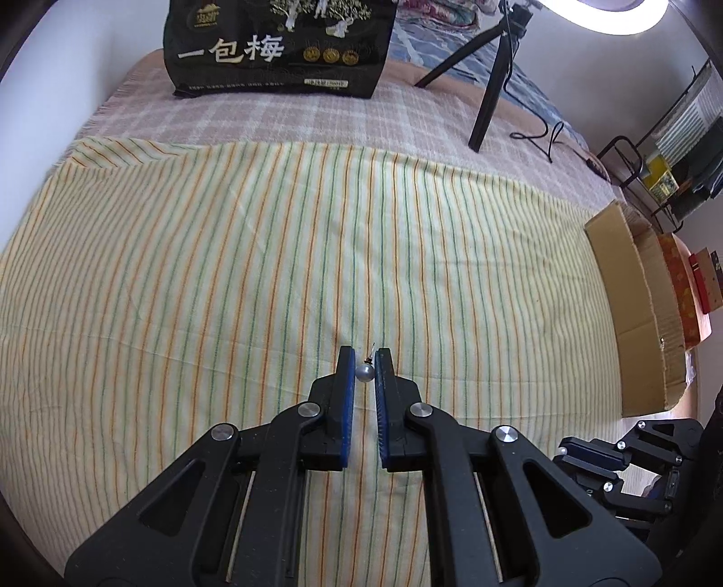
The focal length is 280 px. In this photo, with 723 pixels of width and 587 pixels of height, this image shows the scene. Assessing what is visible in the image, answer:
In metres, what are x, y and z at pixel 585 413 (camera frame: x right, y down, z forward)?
(0.200, 0.116, 0.169)

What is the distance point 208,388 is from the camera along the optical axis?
122mm

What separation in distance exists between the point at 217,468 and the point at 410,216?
189 mm

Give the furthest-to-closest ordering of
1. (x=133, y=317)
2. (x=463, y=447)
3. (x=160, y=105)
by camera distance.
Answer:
(x=160, y=105) → (x=133, y=317) → (x=463, y=447)

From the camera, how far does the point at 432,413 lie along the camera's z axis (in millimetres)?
77

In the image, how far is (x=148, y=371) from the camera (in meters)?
0.114

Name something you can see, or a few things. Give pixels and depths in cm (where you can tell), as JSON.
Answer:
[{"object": "striped bed cover", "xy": [226, 253], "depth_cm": 15.2}, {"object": "pearl earring", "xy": [364, 373]}]

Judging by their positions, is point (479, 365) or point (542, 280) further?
point (542, 280)

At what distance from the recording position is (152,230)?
5.62 inches

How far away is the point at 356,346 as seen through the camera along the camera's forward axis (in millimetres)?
152

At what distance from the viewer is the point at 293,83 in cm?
22.7

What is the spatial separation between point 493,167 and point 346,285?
0.222 m

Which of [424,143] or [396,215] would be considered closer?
[396,215]

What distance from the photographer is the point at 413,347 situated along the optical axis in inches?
6.27

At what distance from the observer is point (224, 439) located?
6.2cm

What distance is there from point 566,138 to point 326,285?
61.1cm

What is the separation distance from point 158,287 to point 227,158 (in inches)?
4.28

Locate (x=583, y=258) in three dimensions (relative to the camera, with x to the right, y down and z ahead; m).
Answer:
(0.251, -0.031, 0.242)
